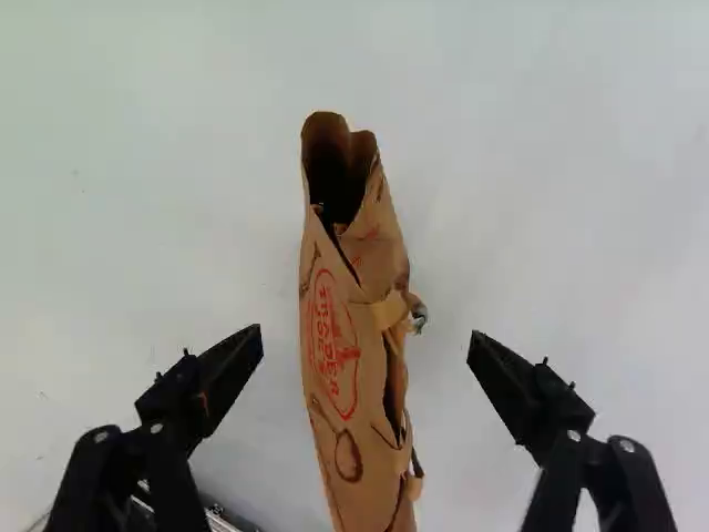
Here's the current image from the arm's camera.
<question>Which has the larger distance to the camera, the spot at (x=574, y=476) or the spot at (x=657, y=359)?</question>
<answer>the spot at (x=657, y=359)</answer>
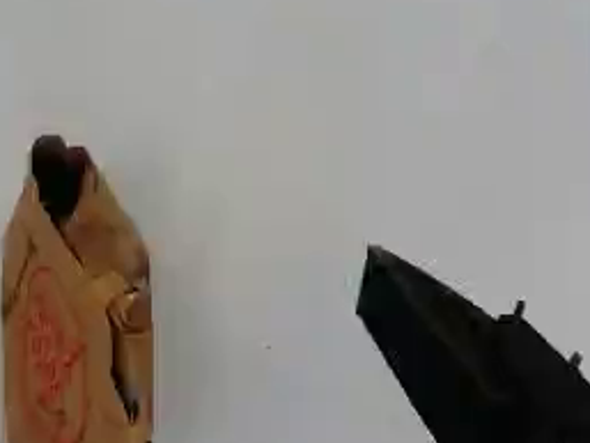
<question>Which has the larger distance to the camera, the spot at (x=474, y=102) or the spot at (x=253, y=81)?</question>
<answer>the spot at (x=474, y=102)</answer>
